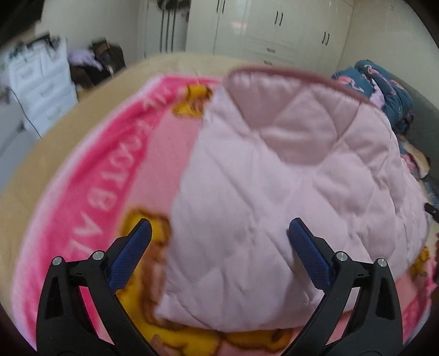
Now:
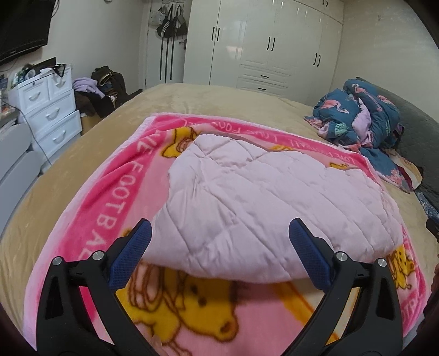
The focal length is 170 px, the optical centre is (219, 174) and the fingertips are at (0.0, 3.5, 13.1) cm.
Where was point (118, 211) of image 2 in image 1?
[119, 185]
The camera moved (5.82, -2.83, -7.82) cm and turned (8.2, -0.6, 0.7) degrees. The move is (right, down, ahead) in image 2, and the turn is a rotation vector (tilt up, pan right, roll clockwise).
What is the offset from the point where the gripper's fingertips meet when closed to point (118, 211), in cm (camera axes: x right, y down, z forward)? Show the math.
Match in image 1: (119, 185)
Lens distortion: too large to triangulate
Depth ≈ 28.3 cm
Right of the camera ≈ -19.8 cm
Down from the camera ≈ 7.4 cm
Offset = (right, down, depth) - fingertips = (-19.8, 7.4, 28.3) - (0.0, 3.5, 13.1) = (-19.8, 3.9, 15.2) cm
Is that point where the fingertips would close? no
